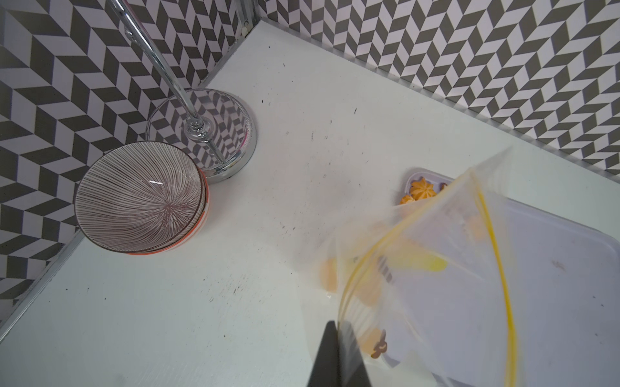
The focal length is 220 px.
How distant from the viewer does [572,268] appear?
0.35 m

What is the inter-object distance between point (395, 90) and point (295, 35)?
237mm

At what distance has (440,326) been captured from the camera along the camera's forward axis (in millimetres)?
300

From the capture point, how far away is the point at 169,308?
0.27 metres

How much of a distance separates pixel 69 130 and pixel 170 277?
8.29 inches

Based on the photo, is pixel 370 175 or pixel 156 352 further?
pixel 370 175

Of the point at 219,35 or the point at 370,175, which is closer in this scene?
the point at 370,175

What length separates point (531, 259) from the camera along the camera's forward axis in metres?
0.35

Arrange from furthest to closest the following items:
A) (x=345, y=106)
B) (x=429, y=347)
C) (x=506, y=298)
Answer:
1. (x=345, y=106)
2. (x=506, y=298)
3. (x=429, y=347)

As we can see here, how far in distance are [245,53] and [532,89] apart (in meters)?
0.53

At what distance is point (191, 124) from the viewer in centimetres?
29.8

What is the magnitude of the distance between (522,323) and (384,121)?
366 mm

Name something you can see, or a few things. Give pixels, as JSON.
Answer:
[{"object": "clear zip bag", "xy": [435, 268]}]

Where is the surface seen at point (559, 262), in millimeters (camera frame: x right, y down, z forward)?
(381, 87, 352)

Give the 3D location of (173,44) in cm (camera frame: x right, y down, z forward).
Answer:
(-24.1, -23.7, 34.1)

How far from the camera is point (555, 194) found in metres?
0.40

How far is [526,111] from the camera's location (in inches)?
15.93

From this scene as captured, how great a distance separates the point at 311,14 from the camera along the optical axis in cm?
41.6
